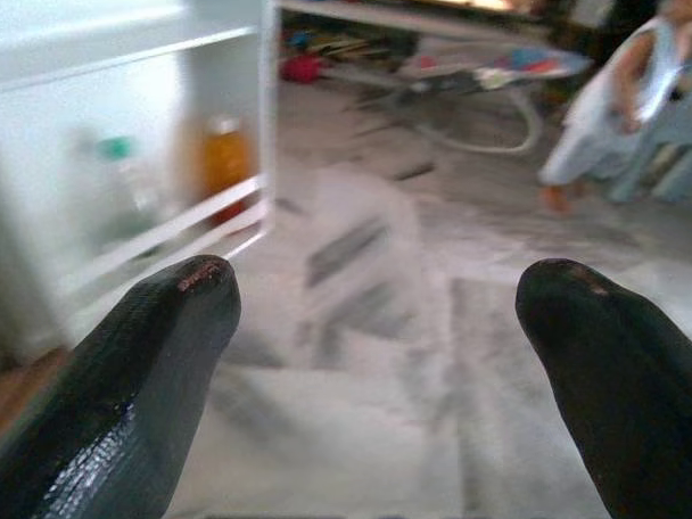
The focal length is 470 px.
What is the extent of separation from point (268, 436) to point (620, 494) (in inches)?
33.09

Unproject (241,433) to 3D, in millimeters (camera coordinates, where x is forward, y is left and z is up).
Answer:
(838, 188, -313)

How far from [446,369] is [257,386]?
39.2cm

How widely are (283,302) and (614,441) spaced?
3.274 feet

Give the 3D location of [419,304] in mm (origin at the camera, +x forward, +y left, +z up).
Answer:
(1101, -174, -107)

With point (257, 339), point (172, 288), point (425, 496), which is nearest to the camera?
point (172, 288)

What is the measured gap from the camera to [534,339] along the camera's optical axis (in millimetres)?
99

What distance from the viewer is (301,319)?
1.021 m

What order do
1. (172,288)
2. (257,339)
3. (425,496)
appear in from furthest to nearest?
(257,339), (425,496), (172,288)

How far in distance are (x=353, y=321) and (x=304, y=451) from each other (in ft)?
0.995

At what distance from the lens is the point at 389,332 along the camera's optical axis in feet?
3.375

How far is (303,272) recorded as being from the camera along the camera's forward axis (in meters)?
1.124

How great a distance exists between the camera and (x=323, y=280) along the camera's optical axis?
3.658 ft

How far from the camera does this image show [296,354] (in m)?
0.955

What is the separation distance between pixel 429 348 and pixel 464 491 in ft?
0.955

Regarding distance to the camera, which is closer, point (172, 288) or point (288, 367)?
point (172, 288)

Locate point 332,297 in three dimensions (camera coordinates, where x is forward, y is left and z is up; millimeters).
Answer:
(1082, 31, -89)

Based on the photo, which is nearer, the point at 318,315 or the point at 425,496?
the point at 425,496

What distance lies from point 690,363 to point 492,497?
2.895 feet

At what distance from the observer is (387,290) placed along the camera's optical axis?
1122mm

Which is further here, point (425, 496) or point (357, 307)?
point (357, 307)

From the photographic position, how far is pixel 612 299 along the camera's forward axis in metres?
0.078

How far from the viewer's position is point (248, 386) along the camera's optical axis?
894mm
